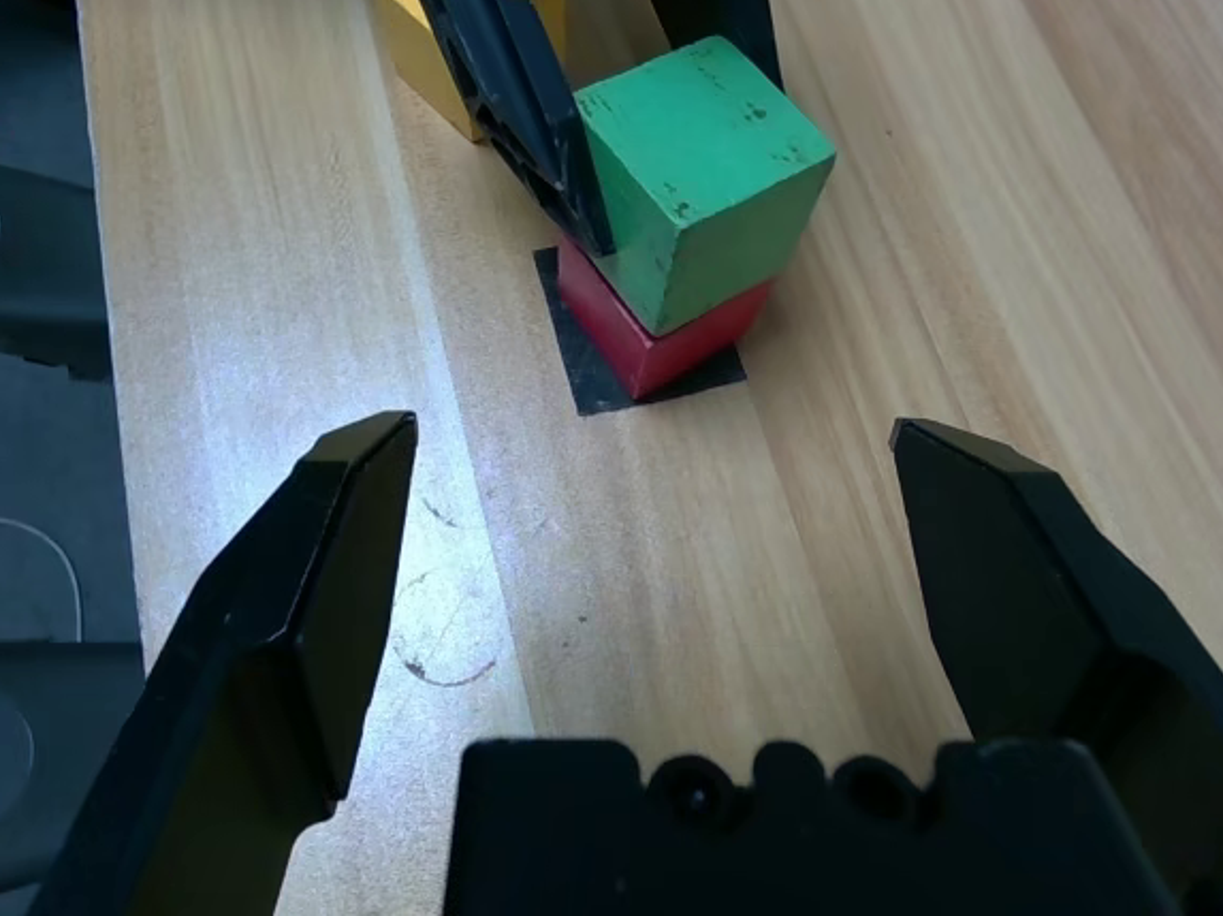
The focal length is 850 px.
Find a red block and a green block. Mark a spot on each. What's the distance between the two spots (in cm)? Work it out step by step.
Red block: at (645, 359), depth ≈ 20.6 cm
Green block: at (711, 167), depth ≈ 16.5 cm
Gap in the image plane ≈ 3.7 cm
Depth gap = 20.6 − 16.5 = 4.1 cm
Total distance = √(gap in the image plane² + depth gap²) = √(3.7² + 4.1²) = 5.5 cm
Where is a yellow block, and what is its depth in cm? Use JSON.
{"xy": [413, 45], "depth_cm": 24.2}
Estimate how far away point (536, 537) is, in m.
0.218
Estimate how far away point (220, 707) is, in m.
0.072
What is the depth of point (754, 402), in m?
0.232
